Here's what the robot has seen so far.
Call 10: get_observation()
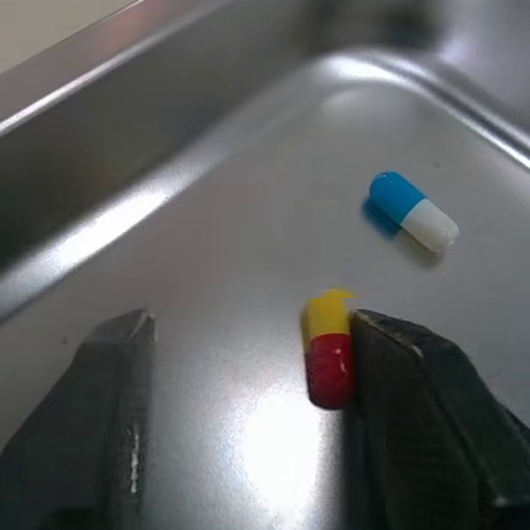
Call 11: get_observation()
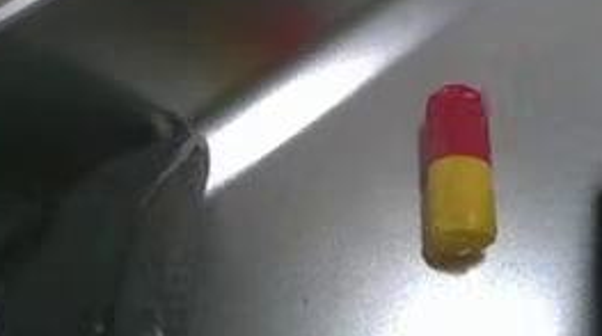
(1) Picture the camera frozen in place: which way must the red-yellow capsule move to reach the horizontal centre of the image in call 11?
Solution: Left.
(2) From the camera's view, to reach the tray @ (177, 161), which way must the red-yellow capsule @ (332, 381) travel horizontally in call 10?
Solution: Left.
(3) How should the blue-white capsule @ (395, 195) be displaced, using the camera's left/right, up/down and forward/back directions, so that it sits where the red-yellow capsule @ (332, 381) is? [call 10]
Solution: Left 1.6 cm / down 3.4 cm / back 1.6 cm.
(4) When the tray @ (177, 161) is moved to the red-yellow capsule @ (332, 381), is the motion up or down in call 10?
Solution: Down.
